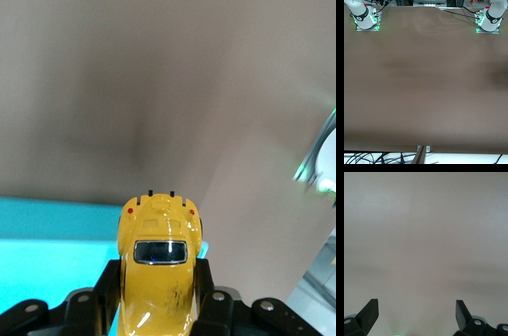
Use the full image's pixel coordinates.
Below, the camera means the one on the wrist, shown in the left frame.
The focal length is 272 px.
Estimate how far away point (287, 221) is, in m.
0.637
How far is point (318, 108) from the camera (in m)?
0.515
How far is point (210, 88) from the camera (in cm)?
40.7
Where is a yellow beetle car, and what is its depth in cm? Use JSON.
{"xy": [157, 242], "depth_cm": 13.7}
